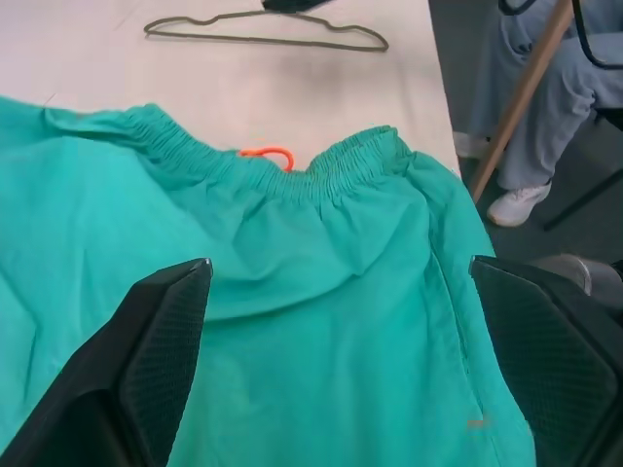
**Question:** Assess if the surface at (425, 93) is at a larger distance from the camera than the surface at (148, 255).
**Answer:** Yes

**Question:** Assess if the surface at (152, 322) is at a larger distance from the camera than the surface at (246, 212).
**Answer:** No

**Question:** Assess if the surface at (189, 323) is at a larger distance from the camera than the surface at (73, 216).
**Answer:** No

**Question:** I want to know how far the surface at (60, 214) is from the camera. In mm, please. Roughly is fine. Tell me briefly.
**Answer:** Approximately 227 millimetres.

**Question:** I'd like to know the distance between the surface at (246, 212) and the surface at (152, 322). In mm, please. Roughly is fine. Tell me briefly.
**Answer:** I get 180 millimetres.

